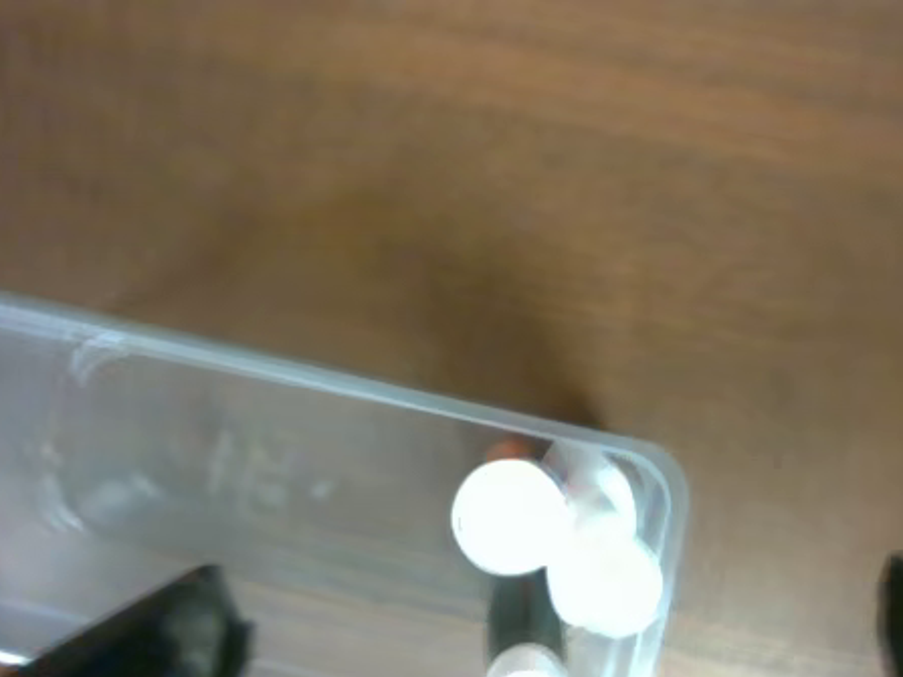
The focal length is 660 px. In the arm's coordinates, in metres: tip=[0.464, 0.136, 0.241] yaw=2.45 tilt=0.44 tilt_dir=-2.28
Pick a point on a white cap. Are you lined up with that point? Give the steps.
White cap: at (510, 514)
Where the gripper would land: (527, 479)
Gap right in the picture ~ -0.006 m
Gap up in the picture ~ -0.010 m
Picture right, in the arm's axes = (cos(yaw), sin(yaw)) = (cos(2.45), sin(2.45)) = (-0.770, 0.638)
Picture up, in the arm's axes = (-sin(yaw), cos(yaw)) = (-0.638, -0.770)
Move = gap right * picture right + gap up * picture up = -0.006 * (-0.770, 0.638) + (-0.010) * (-0.638, -0.770) = (0.011, 0.004) m
New position = tip + move = (0.464, 0.136) + (0.011, 0.004) = (0.475, 0.140) m
Length of the move = sqrt(0.011**2 + 0.004**2) = 0.012 m
Lined up (within 0.02 m)? 0.012 < 0.02, so yes
